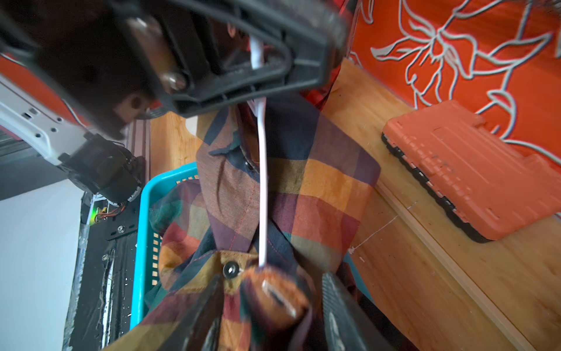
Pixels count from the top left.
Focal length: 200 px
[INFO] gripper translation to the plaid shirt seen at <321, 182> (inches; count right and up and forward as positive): [1.6, 0.1, 3.4]
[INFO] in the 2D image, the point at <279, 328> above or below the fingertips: below
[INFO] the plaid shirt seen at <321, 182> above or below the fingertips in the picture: above
